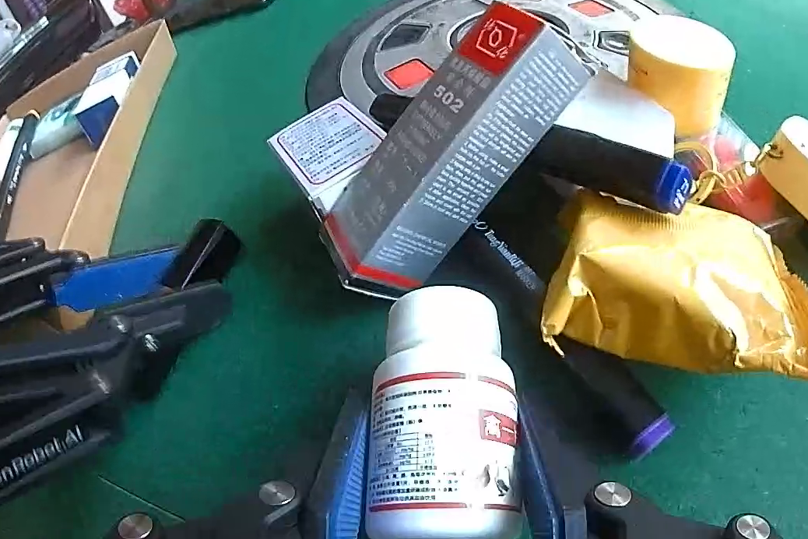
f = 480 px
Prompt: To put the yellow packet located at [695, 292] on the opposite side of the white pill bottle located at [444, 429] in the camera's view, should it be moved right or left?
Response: left

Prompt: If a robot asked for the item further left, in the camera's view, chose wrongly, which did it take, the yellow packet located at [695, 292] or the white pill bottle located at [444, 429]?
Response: the yellow packet

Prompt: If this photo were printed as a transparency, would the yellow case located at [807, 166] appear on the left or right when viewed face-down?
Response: left

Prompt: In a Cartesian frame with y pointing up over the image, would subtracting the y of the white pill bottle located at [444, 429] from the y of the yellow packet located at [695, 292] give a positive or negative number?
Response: positive

